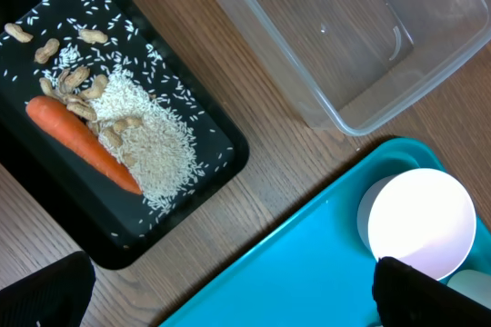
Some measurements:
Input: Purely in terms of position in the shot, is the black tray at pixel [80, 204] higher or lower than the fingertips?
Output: In the shot, the black tray at pixel [80, 204] appears higher than the fingertips.
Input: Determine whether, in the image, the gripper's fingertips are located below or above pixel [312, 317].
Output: The gripper's fingertips appear above pixel [312, 317] in the image.
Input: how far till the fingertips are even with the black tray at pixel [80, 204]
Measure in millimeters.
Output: Approximately 187 millimeters.
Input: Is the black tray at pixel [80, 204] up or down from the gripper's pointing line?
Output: It's down.
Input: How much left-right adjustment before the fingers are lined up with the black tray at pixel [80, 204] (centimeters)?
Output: Maybe 16.2 centimeters left.
